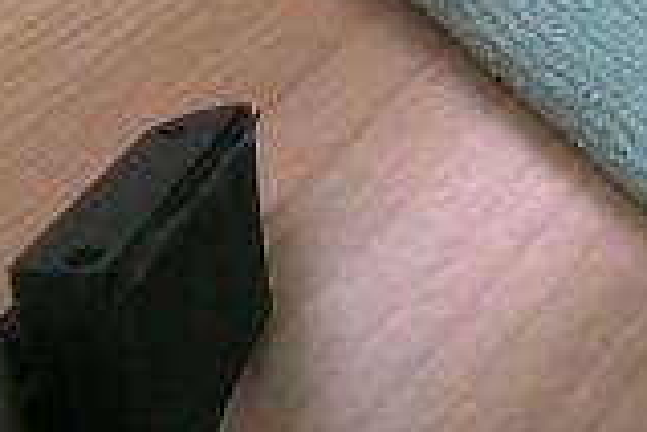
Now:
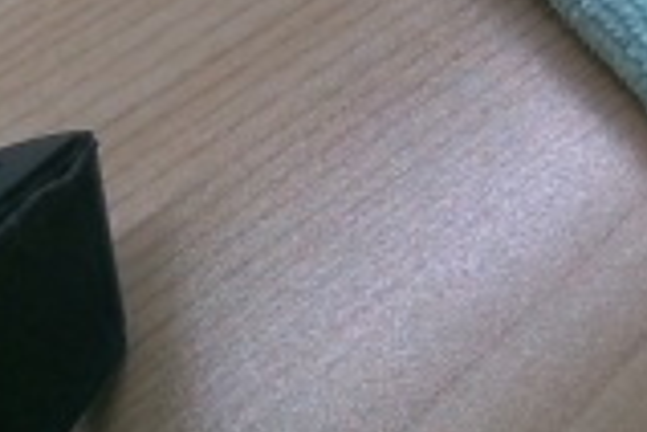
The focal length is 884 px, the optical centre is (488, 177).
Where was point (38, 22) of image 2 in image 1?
out of view
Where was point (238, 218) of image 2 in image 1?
out of view
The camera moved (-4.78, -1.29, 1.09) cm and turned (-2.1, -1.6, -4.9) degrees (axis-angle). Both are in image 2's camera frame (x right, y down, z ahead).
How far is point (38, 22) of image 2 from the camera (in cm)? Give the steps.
Match in image 1: out of view, so can't triangulate
Depth by eye: about 10.9 cm
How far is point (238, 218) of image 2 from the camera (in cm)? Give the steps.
Match in image 1: out of view, so can't triangulate
Depth by eye: about 10.0 cm
